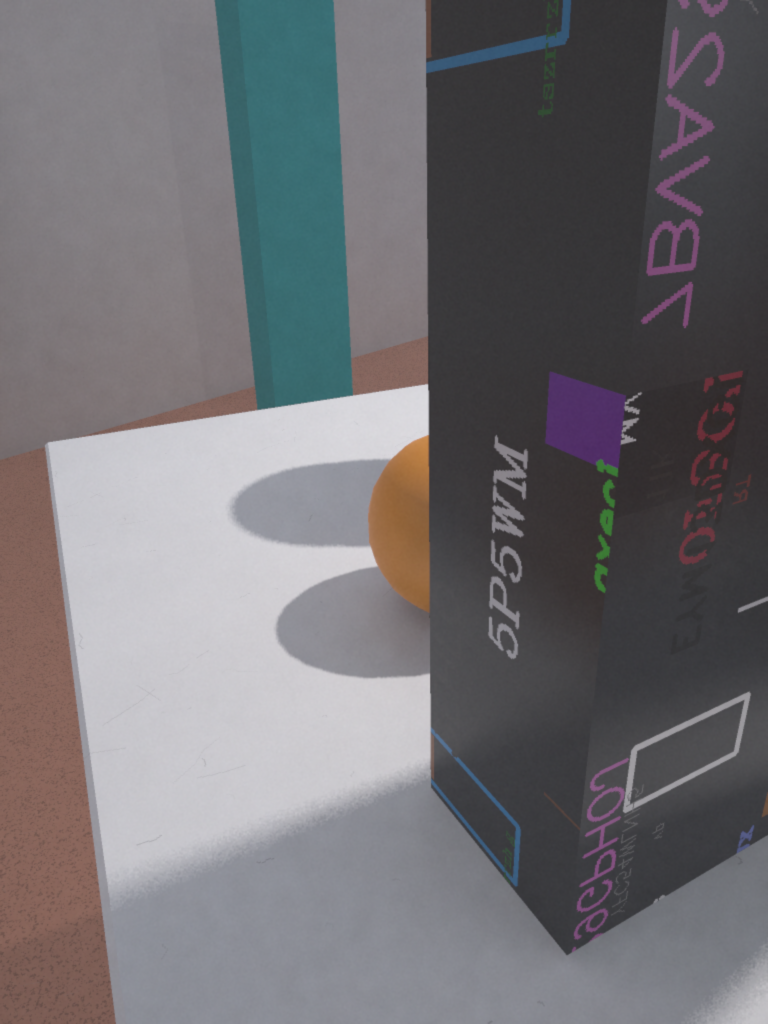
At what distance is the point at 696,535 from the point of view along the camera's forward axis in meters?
0.122

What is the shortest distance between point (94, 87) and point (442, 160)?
11.693 feet

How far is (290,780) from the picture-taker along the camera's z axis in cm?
19.8

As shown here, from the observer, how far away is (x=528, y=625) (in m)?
0.137

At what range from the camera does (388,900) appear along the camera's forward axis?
16.5 centimetres

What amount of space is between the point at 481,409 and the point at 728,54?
0.062m

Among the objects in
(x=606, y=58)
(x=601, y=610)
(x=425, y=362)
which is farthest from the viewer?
(x=425, y=362)

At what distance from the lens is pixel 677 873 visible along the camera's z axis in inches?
6.35

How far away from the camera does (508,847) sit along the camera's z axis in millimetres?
163

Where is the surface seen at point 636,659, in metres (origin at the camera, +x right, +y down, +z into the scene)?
(0.042, 0.024, 0.126)

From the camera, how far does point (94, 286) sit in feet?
10.737

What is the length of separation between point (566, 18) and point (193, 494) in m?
0.303

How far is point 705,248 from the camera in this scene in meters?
0.100

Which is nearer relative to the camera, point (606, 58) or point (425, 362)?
point (606, 58)

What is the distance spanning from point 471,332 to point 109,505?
0.275 meters

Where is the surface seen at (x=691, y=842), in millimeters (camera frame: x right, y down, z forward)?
(64, 69, 159)

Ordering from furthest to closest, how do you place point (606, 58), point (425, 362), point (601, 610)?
point (425, 362)
point (601, 610)
point (606, 58)

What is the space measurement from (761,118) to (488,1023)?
154 millimetres

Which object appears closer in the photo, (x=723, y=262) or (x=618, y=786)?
(x=723, y=262)

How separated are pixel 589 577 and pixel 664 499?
0.016 metres

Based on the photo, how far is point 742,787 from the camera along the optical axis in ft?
0.530

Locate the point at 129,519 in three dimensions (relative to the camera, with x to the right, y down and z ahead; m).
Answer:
(-0.116, 0.003, 0.348)

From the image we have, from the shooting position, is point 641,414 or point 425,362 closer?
point 641,414
